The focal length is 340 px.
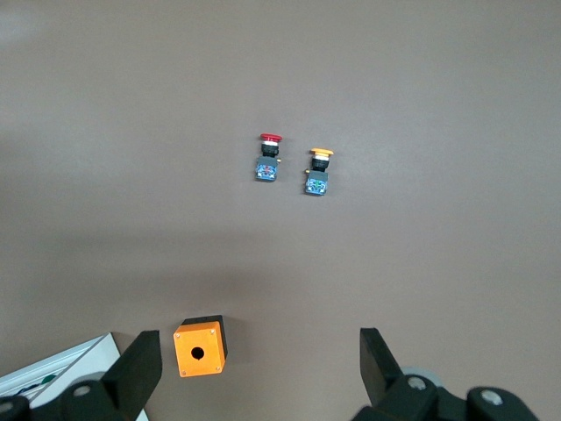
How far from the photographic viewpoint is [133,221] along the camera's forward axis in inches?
24.04

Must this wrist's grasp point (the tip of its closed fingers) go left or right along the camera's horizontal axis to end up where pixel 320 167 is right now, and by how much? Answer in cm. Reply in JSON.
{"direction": "right", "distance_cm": 7.5}

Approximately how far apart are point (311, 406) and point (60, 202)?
59.9cm

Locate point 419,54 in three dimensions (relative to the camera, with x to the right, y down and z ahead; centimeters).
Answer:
(23.7, -27.2, 58.2)

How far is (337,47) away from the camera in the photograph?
0.583 meters

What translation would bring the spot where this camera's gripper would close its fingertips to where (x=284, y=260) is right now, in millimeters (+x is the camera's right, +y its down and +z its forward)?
(14, 29, 450)

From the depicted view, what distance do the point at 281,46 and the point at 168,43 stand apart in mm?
197

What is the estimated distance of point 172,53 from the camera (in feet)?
1.928

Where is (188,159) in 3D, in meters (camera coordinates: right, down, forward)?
(-0.166, -0.094, 0.602)

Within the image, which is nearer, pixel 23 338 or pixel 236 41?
pixel 236 41

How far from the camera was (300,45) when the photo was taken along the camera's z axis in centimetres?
58.3

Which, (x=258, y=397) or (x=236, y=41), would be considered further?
(x=258, y=397)

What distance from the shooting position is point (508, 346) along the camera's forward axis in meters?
0.621

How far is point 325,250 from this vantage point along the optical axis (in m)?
0.611

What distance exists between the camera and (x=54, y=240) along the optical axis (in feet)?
2.016

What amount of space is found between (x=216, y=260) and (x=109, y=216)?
211 mm

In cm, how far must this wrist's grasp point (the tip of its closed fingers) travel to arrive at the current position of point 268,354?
50.8

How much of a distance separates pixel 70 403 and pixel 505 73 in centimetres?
72.3

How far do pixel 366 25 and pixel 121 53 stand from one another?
0.429m

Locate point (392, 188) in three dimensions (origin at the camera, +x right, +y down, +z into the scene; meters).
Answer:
(0.194, -0.042, 0.601)

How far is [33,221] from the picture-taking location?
2.007 ft

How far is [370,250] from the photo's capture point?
0.610 m

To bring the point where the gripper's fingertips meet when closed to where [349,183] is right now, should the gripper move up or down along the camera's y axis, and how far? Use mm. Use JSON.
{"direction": "up", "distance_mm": 110}

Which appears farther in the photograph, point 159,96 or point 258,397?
point 258,397

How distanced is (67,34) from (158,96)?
189 millimetres
